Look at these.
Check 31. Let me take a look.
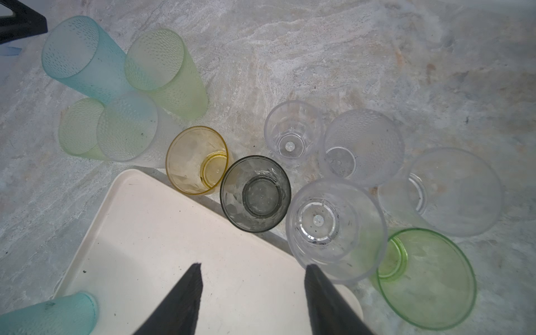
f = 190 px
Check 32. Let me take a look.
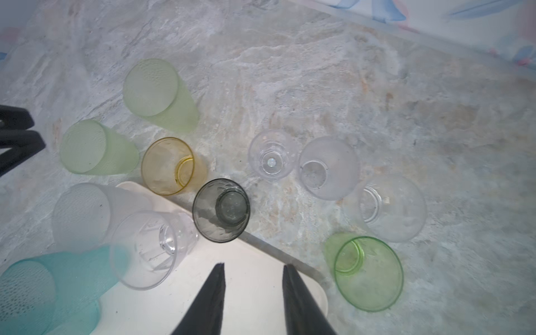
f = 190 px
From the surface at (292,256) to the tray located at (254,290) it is 7.4 cm.
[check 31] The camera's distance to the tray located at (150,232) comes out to 28.1 cm.
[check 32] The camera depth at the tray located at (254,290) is 28.7 cm.
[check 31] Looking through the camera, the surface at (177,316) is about 6.5 cm away.
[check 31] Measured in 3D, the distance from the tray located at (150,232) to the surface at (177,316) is 25.5 cm.
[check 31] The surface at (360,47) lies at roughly 28.5 cm from the camera.
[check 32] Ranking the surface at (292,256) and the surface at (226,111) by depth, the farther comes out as the surface at (226,111).
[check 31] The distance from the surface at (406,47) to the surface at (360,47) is 6.3 cm.
